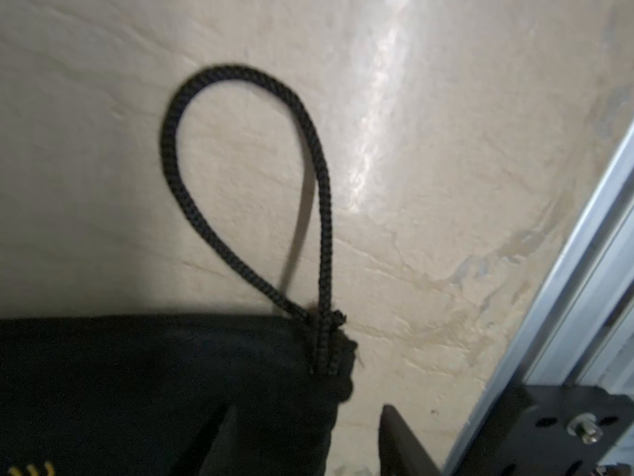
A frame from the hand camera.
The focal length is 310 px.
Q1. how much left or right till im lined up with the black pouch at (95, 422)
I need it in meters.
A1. 0.064 meters to the left

